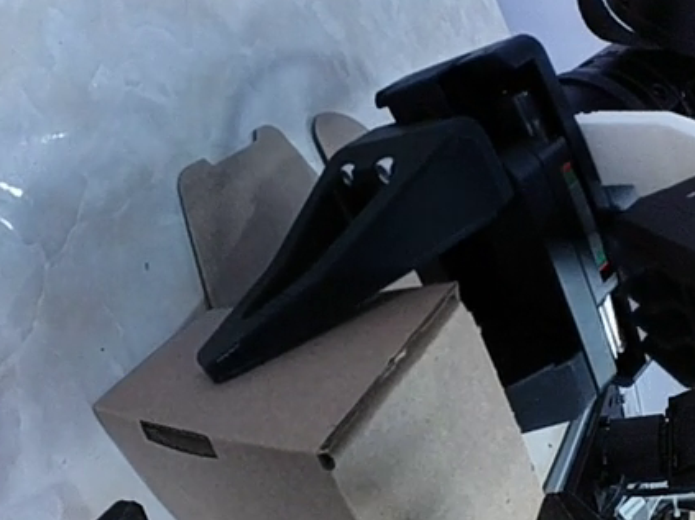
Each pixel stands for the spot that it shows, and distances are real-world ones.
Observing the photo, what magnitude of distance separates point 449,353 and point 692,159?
0.062 metres

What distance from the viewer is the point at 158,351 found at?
0.164m

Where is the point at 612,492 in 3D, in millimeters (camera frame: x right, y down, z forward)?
(231, 205, 444)

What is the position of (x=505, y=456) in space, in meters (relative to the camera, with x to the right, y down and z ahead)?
(0.035, 0.044, 0.121)

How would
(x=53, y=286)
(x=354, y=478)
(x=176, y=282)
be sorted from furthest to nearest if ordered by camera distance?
(x=176, y=282) > (x=53, y=286) > (x=354, y=478)

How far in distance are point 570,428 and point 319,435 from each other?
41.9cm

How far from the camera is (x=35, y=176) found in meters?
0.145

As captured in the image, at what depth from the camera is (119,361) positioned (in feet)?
0.514

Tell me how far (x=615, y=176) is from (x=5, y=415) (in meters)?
0.160

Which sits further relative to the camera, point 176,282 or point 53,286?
point 176,282

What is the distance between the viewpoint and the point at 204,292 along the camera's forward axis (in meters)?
0.187

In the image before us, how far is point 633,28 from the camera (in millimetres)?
158

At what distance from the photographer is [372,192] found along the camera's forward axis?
0.463 ft

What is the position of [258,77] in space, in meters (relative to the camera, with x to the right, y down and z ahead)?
(-0.036, -0.074, 0.226)

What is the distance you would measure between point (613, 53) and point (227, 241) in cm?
14.5

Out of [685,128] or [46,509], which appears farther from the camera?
[46,509]

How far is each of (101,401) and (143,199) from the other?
64mm

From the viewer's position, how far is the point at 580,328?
5.18 inches

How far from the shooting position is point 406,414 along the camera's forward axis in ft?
0.326

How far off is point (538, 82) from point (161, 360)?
0.123 m

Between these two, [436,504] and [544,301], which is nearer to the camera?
[436,504]

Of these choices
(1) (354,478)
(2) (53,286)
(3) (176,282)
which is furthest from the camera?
(3) (176,282)

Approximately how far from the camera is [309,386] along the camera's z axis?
0.106m
